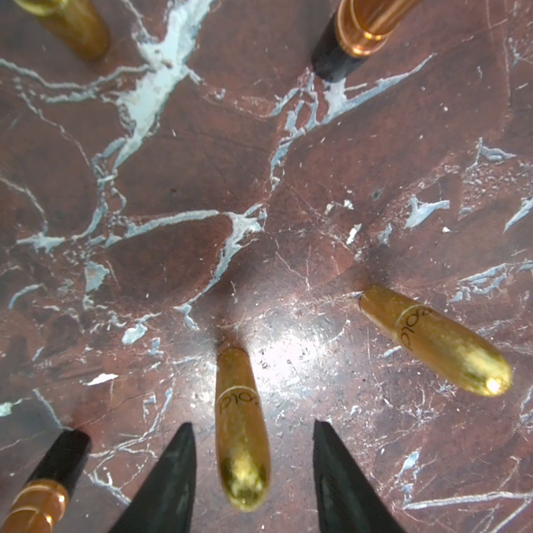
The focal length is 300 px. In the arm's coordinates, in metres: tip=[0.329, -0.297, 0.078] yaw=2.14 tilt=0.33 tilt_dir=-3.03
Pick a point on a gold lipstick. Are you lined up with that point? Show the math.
Gold lipstick: pixel (439, 341)
Where the gripper would land: (250, 412)
Error right in the picture ≈ 0.068 m
Error up in the picture ≈ 0.022 m
Picture right, in the arm's axes = (cos(yaw), sin(yaw)) = (cos(2.14), sin(2.14)) = (-0.539, 0.842)
Picture up, in the arm's axes = (-sin(yaw), cos(yaw)) = (-0.842, -0.539)
Move = error right × picture right + error up × picture up = 0.068 × (-0.539, 0.842) + 0.022 × (-0.842, -0.539) = (-0.055, 0.045) m
New position = tip + move = (0.329, -0.297) + (-0.055, 0.045) = (0.274, -0.252) m
Distance to move = √((-0.055)² + 0.045²) = 0.071 m
Lined up (within 0.02 m)? 0.071 ≥ 0.02, so no
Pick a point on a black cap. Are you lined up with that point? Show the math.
Black cap: pixel (64, 461)
Where the gripper would land: (250, 412)
Error right in the picture ≈ -0.081 m
Error up in the picture ≈ -0.040 m
Picture right, in the arm's axes = (cos(yaw), sin(yaw)) = (cos(2.14), sin(2.14)) = (-0.539, 0.842)
Picture up, in the arm's axes = (-sin(yaw), cos(yaw)) = (-0.842, -0.539)
Move = error right × picture right + error up × picture up = -0.081 × (-0.539, 0.842) + (-0.040) × (-0.842, -0.539) = (0.077, -0.047) m
New position = tip + move = (0.329, -0.297) + (0.077, -0.047) = (0.406, -0.344) m
Distance to move = √(0.077² + (-0.047)²) = 0.090 m
Lined up (within 0.02 m)? 0.090 ≥ 0.02, so no
